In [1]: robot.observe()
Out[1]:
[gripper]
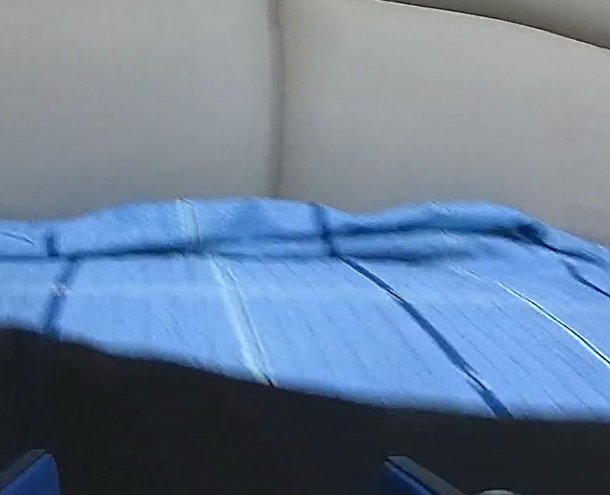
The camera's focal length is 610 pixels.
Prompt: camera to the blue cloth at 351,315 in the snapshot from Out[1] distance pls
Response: 34.8 centimetres.

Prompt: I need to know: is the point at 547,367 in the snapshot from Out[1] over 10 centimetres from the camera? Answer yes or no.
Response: Yes.

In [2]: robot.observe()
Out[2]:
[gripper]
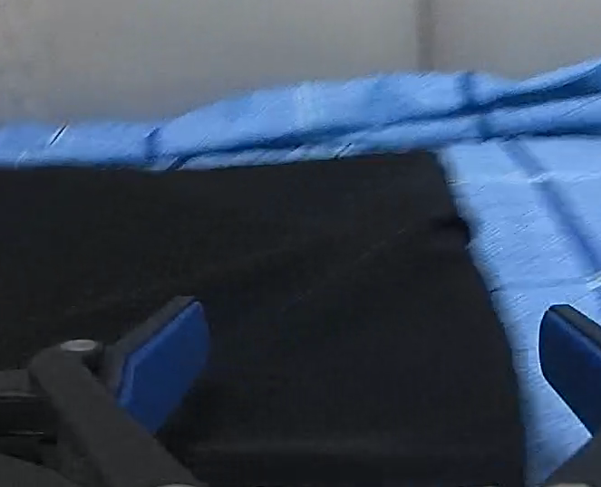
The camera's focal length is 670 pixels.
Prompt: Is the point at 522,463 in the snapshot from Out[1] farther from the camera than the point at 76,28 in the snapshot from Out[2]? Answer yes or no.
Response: No.

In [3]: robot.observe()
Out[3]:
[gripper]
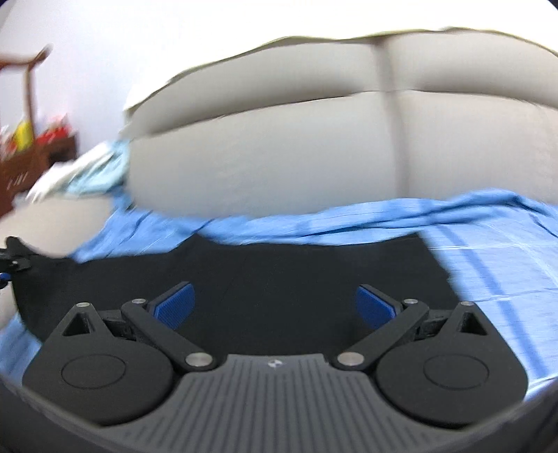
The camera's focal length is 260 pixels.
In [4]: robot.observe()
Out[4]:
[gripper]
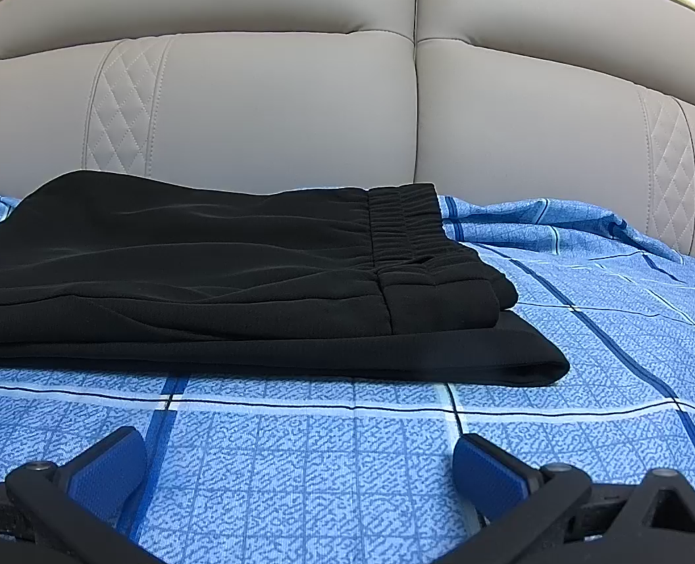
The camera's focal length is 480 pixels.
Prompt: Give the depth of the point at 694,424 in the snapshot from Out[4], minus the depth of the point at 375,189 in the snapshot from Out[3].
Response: -27.9 centimetres.

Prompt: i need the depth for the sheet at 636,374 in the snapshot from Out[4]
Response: 19.7 centimetres.

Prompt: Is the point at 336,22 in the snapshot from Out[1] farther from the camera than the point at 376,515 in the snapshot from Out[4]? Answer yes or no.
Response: Yes.

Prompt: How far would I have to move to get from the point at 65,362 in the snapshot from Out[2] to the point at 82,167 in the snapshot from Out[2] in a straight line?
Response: 22.9 centimetres.

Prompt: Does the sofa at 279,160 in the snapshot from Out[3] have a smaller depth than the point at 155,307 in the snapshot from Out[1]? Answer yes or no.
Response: No.

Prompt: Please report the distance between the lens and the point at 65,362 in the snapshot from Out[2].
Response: 9.4 centimetres.

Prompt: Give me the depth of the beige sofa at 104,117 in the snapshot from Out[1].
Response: 48.1 centimetres.

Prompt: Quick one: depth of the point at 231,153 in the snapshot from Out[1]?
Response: 51.6 centimetres.

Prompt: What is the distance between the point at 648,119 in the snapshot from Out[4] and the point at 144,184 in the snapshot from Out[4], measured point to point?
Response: 57.9 centimetres.

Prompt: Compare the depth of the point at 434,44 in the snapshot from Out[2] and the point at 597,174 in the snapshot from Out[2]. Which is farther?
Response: The point at 434,44 in the snapshot from Out[2].

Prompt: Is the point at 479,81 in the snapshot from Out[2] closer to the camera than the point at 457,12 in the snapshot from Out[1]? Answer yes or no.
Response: Yes.

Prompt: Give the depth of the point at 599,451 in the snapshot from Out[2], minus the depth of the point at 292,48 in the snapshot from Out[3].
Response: -38.3 centimetres.

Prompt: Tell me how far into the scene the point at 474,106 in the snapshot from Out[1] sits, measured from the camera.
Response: 55.2 centimetres.

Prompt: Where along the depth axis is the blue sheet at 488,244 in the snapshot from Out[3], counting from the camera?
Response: 25.8 centimetres.

